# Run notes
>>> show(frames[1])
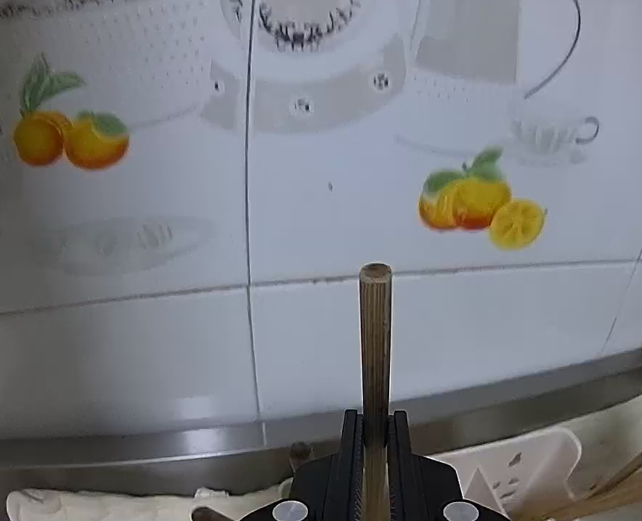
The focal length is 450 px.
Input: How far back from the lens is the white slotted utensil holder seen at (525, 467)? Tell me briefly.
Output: Somewhere near 0.263 metres.
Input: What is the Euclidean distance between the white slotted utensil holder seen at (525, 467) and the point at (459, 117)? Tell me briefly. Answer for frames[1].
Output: Just about 0.236 metres.
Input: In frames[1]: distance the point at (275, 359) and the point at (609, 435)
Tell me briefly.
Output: About 0.362 metres, straight-line.
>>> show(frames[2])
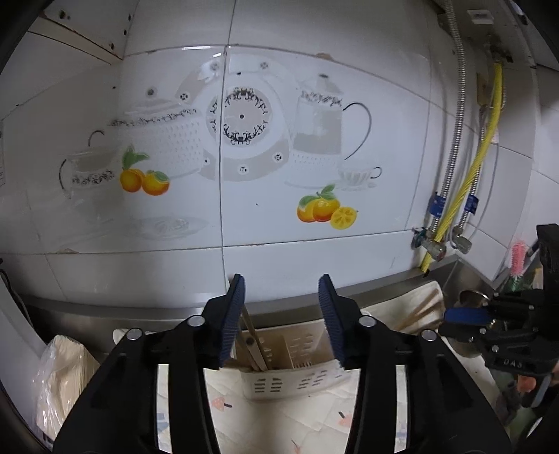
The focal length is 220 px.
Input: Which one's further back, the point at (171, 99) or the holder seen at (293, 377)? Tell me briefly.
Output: The holder seen at (293, 377), by depth.
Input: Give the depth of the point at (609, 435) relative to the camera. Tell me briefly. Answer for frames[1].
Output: Estimated at 0.372 metres.
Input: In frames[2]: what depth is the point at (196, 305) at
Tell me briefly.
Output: I'd say 0.309 metres.
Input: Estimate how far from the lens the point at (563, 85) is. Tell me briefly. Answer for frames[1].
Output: About 0.240 metres.
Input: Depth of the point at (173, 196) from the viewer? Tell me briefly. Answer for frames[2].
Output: That's 0.228 metres.
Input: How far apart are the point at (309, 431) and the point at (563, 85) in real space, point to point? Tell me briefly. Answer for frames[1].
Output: approx 0.289 metres
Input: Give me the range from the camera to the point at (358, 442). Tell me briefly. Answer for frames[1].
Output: I'd say 0.101 metres.
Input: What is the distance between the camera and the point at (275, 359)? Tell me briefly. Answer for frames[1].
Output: 0.285 metres or so.
